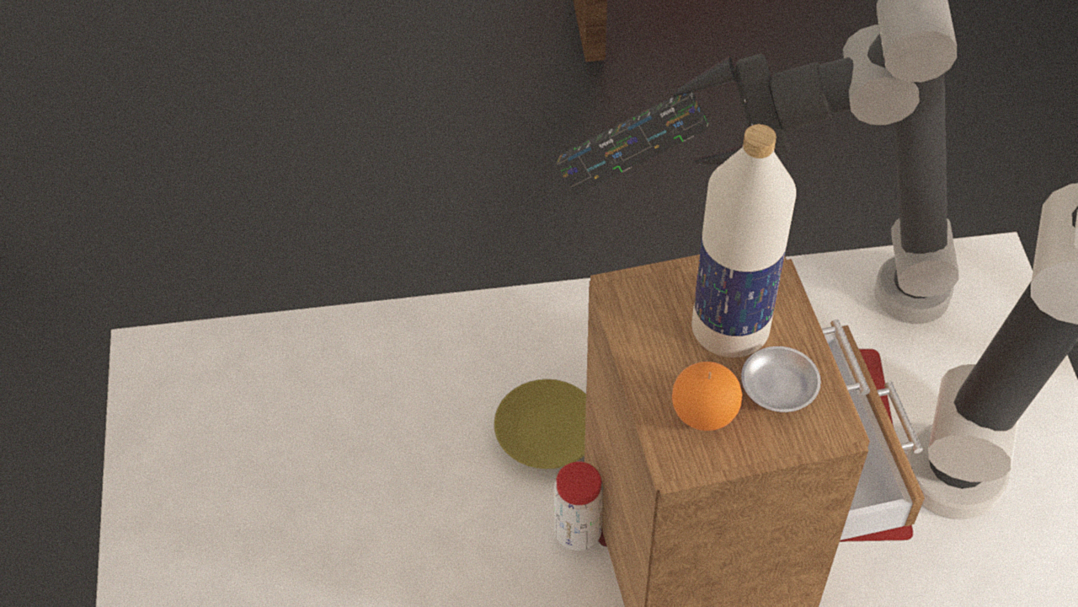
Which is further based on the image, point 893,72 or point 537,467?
point 537,467

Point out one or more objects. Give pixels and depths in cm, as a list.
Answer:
- jar [578,506]: 189.8 cm
- box [632,142]: 196.5 cm

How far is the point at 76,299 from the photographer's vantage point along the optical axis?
10.565 feet

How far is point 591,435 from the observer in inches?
76.44

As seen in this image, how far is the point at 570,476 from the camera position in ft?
6.248

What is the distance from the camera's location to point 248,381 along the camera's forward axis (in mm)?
2162

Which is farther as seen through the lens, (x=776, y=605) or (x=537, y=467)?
(x=537, y=467)

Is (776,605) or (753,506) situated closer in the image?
(753,506)

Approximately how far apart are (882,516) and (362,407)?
75.8 cm

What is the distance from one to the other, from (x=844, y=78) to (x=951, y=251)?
384mm

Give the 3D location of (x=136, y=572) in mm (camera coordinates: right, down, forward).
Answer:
(-535, 357, 1981)

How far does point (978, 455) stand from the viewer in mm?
1902

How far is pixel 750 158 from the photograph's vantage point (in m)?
1.446

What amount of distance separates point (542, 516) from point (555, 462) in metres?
0.079

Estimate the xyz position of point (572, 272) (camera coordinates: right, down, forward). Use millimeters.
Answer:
(72, -67, 3249)

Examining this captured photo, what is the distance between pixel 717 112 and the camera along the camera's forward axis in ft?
11.584

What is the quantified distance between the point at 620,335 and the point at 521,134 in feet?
6.132

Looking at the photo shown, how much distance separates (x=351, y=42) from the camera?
3687 mm
